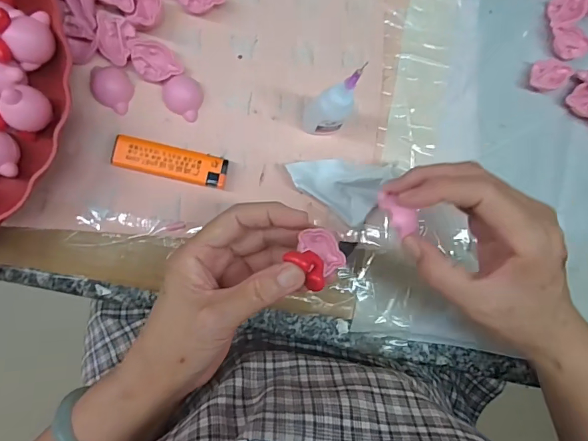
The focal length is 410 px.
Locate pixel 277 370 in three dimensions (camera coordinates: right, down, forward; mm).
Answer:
(-12, 103, 282)

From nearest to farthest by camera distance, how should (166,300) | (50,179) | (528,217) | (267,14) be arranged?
(528,217) < (166,300) < (50,179) < (267,14)

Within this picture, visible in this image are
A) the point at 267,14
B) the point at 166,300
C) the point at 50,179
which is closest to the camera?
the point at 166,300

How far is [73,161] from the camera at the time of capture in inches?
11.73

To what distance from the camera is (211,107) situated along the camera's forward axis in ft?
1.031

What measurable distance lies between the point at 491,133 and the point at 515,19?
0.346 feet

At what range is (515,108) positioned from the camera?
13.91 inches

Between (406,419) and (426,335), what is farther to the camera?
(426,335)

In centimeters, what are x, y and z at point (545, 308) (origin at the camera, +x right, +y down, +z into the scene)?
(14.0, 4.9, 22.9)

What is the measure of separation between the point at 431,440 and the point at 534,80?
0.297 metres

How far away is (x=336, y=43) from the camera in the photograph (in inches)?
13.11

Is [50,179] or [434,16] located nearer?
[50,179]

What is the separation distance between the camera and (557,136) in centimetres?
35.7

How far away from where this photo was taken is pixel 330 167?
31.5 cm

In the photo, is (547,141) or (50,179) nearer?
(50,179)

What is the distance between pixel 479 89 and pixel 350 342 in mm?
239

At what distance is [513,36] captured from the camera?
0.356 m

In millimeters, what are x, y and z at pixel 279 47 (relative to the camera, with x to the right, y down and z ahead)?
(-12, -137, 326)

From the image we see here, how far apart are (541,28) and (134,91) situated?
34.7cm

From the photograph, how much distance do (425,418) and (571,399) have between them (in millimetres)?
97

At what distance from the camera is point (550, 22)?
35.4 cm

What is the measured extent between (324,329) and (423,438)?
0.112m

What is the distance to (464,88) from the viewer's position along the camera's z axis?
0.345 meters
